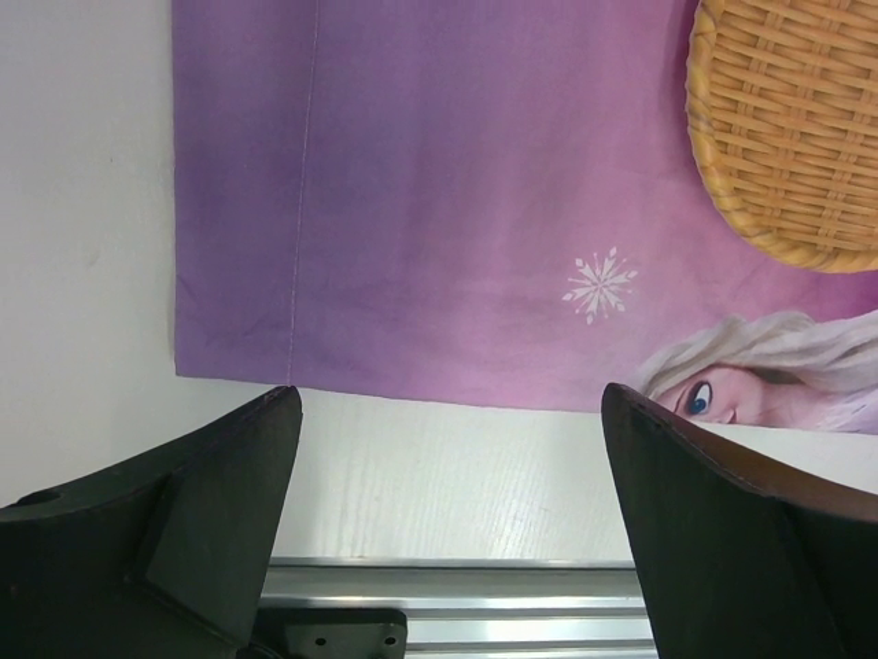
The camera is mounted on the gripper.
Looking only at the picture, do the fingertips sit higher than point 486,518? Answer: yes
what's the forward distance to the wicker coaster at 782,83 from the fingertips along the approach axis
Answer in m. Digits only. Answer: 0.131
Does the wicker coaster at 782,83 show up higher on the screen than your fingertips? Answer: yes
